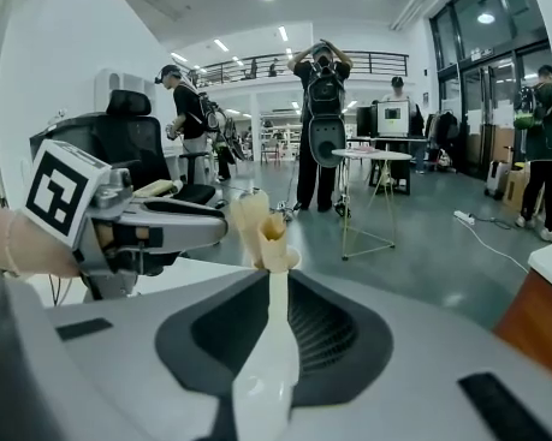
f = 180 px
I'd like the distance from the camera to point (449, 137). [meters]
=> 2.746
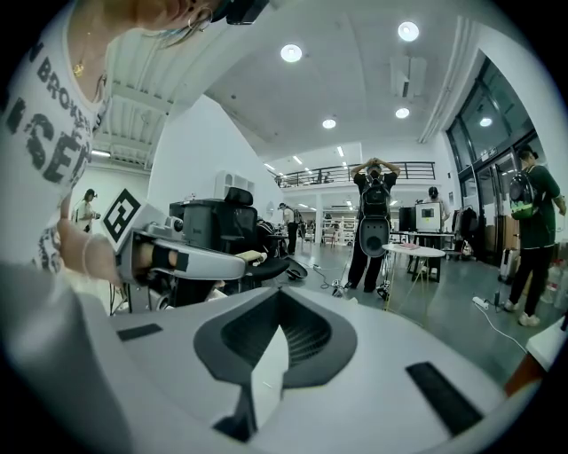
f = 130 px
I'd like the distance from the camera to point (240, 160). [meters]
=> 3.162
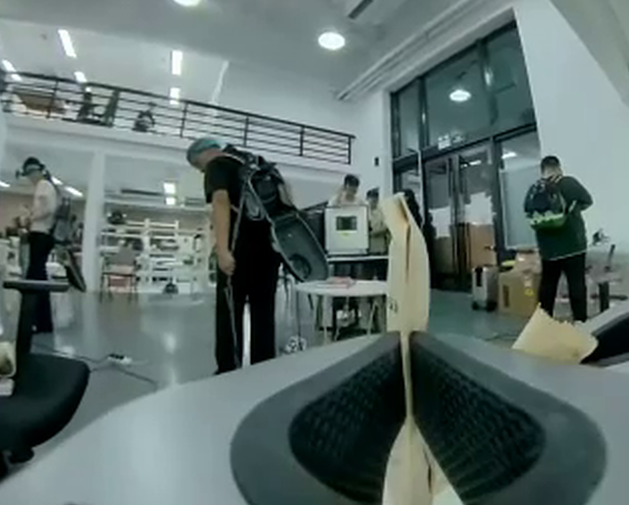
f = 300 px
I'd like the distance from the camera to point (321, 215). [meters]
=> 3.094
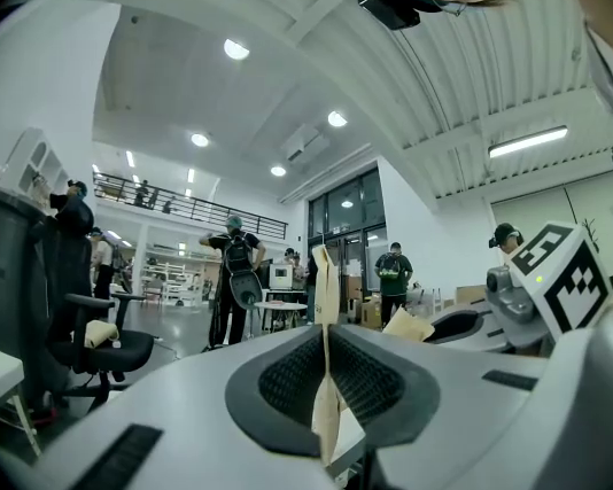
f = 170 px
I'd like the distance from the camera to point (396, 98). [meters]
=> 1.255
